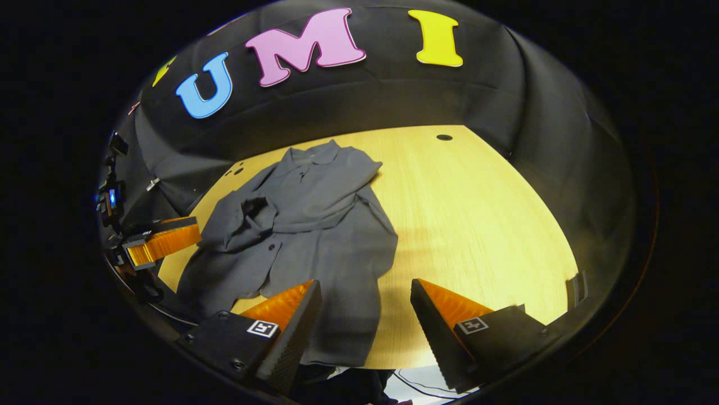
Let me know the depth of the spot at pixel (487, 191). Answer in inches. 11.7 in
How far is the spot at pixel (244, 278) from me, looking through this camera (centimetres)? 23.4 cm
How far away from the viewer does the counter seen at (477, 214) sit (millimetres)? 266 mm
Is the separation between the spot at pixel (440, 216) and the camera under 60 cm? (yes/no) yes
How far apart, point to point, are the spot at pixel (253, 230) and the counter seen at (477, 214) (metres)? 0.400 m
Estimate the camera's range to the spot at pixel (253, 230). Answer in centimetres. 28.5 cm
